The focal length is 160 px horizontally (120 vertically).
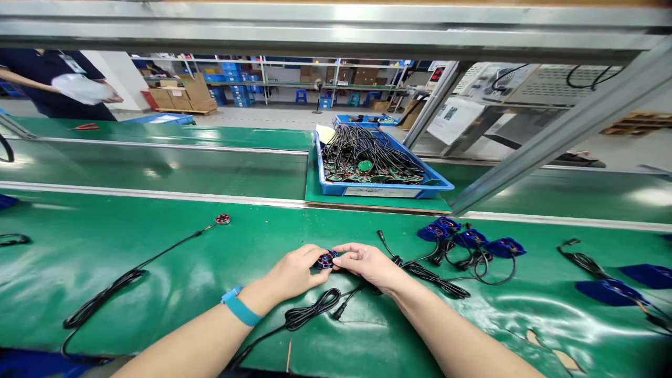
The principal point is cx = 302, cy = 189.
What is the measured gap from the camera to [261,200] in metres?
0.546

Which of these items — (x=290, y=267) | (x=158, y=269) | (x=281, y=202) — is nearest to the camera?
(x=290, y=267)

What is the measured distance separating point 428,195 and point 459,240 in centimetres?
17.4

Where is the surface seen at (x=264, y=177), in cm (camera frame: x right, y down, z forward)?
(-15.6, -6.3, 66.8)

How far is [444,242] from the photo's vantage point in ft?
1.381

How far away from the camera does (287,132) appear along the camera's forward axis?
1.060 metres

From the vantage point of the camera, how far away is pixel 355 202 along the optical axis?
0.501 m

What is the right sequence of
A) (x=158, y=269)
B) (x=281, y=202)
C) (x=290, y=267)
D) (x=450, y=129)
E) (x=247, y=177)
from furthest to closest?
1. (x=450, y=129)
2. (x=247, y=177)
3. (x=281, y=202)
4. (x=158, y=269)
5. (x=290, y=267)

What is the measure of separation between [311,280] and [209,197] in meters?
0.457

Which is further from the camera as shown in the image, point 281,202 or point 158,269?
point 281,202

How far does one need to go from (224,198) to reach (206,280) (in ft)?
0.991

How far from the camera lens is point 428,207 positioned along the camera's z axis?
495 mm

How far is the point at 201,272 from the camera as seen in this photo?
1.161 feet

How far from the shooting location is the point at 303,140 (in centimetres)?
106.8

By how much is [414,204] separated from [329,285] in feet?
1.266

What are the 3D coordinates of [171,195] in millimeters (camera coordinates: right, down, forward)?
(-455, 31, 569)

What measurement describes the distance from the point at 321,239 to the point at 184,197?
0.485 m

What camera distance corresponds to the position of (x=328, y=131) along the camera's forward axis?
2.690 feet

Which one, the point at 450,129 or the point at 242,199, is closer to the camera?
the point at 242,199

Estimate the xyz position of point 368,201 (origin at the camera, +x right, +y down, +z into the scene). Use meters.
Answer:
(0.200, 0.051, 0.503)

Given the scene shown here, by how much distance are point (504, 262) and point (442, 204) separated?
0.213 metres

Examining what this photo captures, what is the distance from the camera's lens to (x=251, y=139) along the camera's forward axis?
1.064 metres

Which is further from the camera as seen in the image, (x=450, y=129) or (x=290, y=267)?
(x=450, y=129)
